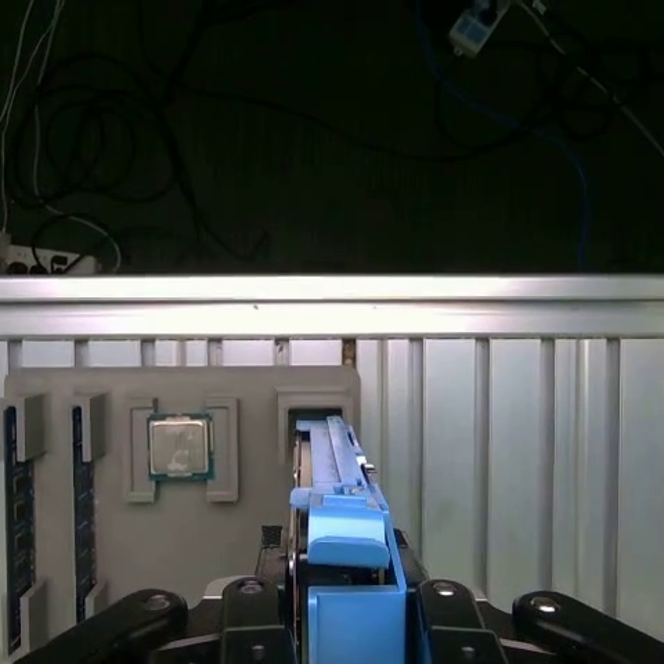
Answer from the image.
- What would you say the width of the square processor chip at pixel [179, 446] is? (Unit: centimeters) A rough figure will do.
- 4 cm
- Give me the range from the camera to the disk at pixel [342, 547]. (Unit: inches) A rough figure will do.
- 5 in
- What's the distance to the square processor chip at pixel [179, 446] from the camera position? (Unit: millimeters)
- 306 mm
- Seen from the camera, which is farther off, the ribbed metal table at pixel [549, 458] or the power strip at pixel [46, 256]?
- the power strip
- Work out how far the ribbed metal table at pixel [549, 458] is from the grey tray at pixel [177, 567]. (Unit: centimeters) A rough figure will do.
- 23 cm
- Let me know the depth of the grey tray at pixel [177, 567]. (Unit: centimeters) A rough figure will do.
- 32 cm
